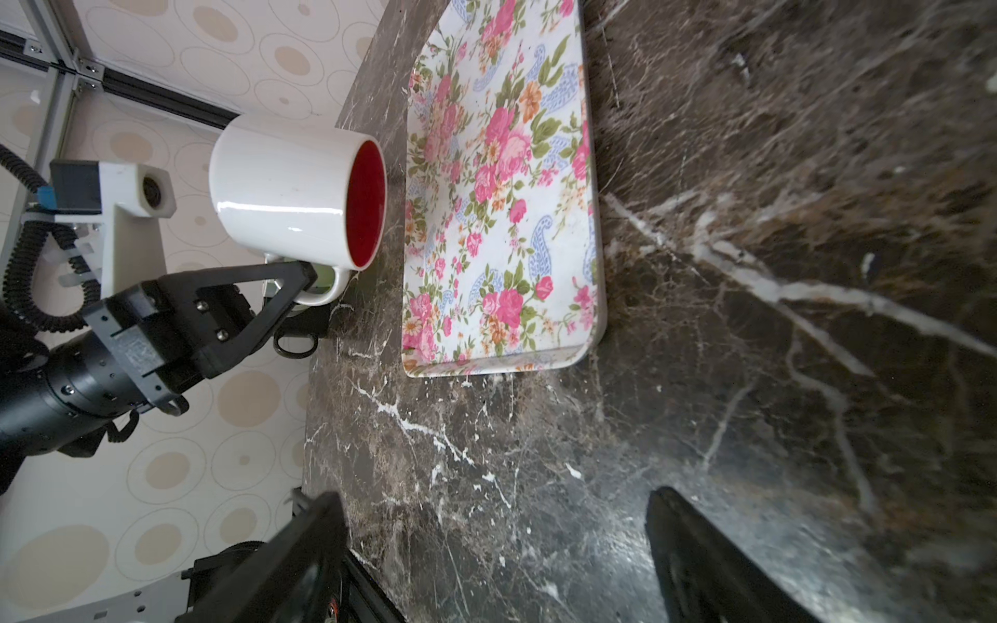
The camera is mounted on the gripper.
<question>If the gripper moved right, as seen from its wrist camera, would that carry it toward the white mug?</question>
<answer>No</answer>
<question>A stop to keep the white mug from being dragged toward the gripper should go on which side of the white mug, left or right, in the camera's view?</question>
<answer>Right</answer>
